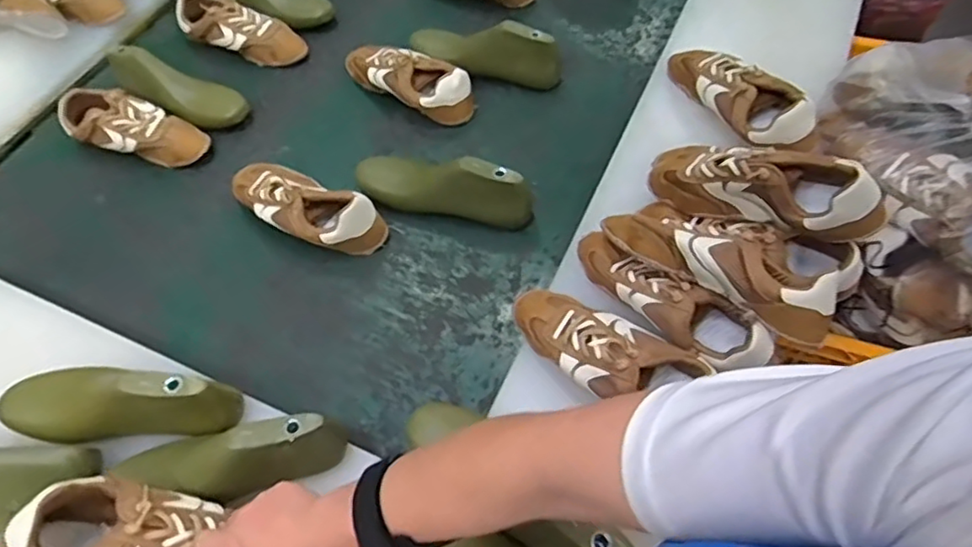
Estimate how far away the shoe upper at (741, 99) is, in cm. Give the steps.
Edges: (667, 61), (813, 131)
Actual size ~ 20.7 cm
Size in pixels = sqrt((813 - 667)**2 + (131 - 61)**2) = 162 px
Focal length ~ 630 px
Distance from the camera = focal length * actual size / size in pixels = 630 * 20.7 / 162 = 80.5 cm
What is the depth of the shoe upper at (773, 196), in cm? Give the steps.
Edges: (652, 166), (887, 209)
Actual size ~ 25.4 cm
Size in pixels = sqrt((887 - 652)**2 + (209 - 166)**2) = 239 px
Distance from the camera = focal length * actual size / size in pixels = 630 * 25.4 / 239 = 67.0 cm
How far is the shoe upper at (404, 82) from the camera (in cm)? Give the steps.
Edges: (351, 51), (475, 109)
Actual size ~ 20.4 cm
Size in pixels = sqrt((475 - 351)**2 + (109 - 51)**2) = 137 px
Distance from the camera = focal length * actual size / size in pixels = 630 * 20.4 / 137 = 93.8 cm
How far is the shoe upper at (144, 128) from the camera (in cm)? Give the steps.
Edges: (59, 101), (208, 151)
Actual size ~ 22.9 cm
Size in pixels = sqrt((208 - 59)**2 + (151 - 101)**2) = 157 px
Distance from the camera = focal length * actual size / size in pixels = 630 * 22.9 / 157 = 91.9 cm
